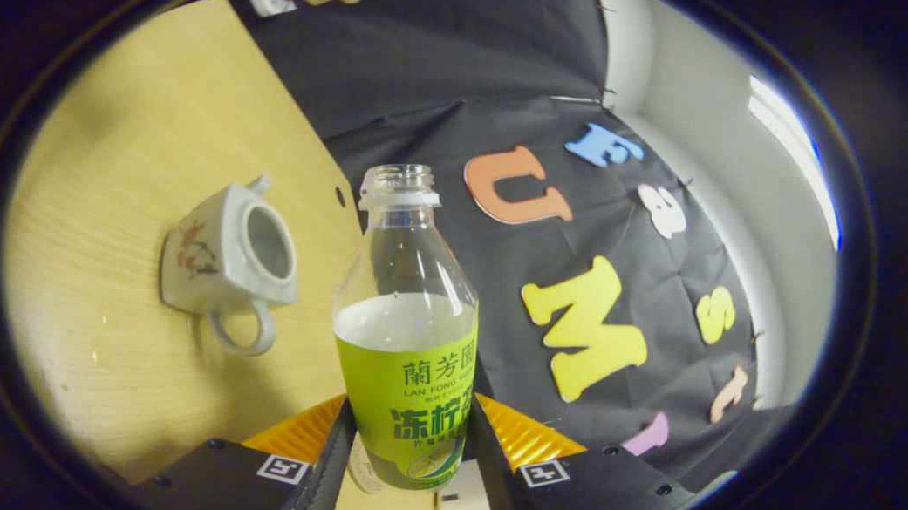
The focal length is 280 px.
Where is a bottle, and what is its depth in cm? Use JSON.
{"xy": [406, 301], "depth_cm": 9.6}
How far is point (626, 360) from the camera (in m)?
0.594
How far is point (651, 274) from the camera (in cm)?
68.9
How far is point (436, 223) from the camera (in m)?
0.787
